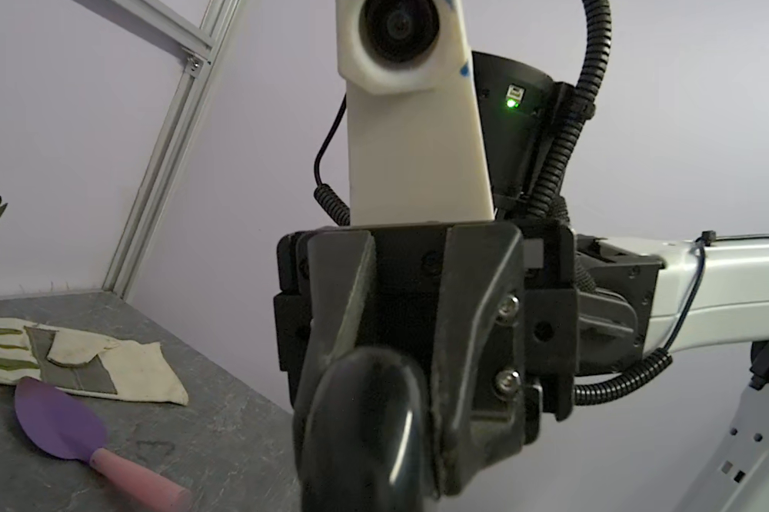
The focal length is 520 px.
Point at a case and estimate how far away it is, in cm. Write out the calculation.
Location: (369, 474)
Opposite edges: (301, 503), (430, 495)
Size in the image = √((430 - 301)² + (503 - 495)²) = 129 px
Real size ≈ 2.1 cm
Depth = focal length × real size / size in the image = 520 × 2.1 / 129 = 8.5 cm
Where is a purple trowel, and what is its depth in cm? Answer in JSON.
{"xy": [70, 430], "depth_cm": 48.9}
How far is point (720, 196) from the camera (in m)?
0.661
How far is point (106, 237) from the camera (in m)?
0.817
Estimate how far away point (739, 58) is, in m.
0.646
